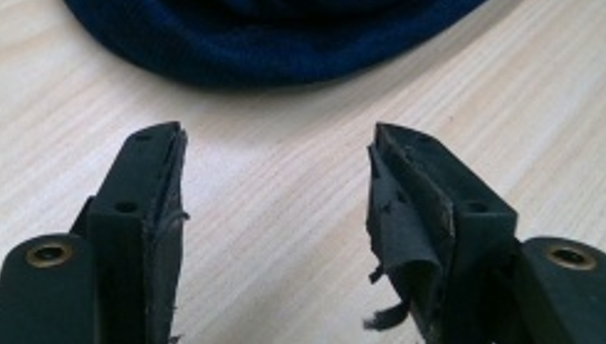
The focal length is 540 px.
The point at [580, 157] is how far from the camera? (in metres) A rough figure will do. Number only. 0.18
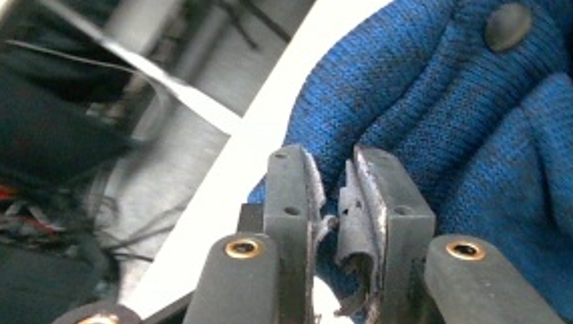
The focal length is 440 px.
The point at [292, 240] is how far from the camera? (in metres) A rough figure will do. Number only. 0.08
